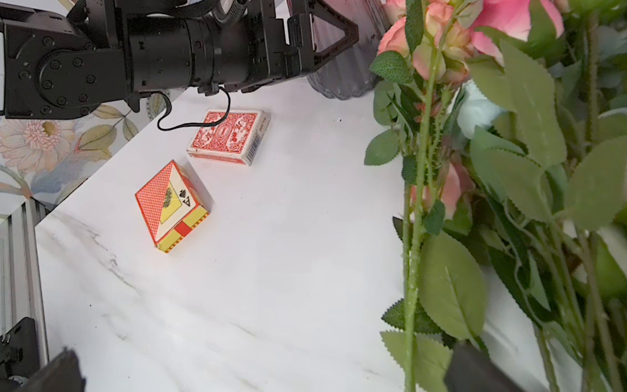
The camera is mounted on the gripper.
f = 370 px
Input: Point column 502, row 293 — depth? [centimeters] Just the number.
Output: 29.2
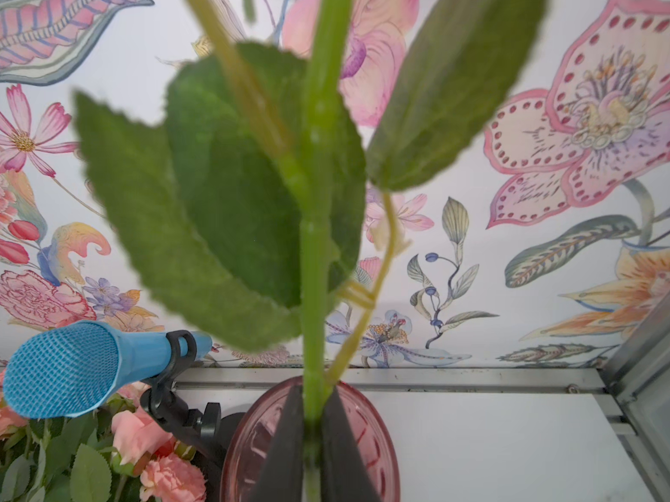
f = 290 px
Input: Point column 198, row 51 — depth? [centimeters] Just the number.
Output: 18.1
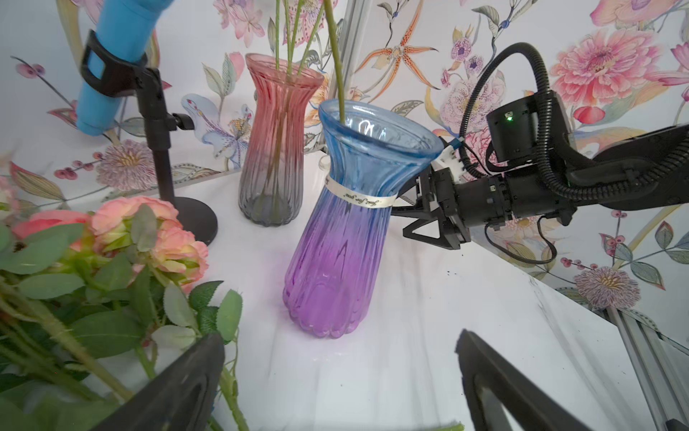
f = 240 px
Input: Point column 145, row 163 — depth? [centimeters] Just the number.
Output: 38.5
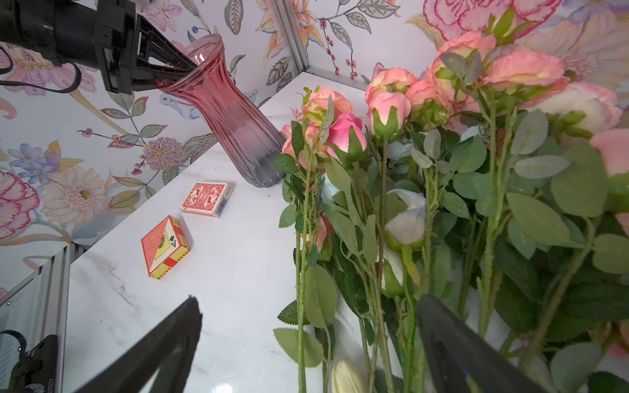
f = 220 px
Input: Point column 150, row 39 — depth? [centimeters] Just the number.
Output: 26.5
